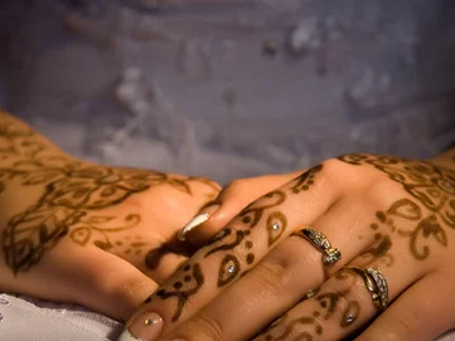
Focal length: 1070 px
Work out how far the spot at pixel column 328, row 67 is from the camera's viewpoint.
51.4 centimetres
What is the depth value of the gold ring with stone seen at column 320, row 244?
36.9 centimetres
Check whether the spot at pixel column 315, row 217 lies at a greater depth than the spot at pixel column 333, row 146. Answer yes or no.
no
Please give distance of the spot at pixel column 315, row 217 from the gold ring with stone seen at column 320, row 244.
1.7 centimetres
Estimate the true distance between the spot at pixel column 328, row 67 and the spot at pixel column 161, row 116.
8.4 centimetres
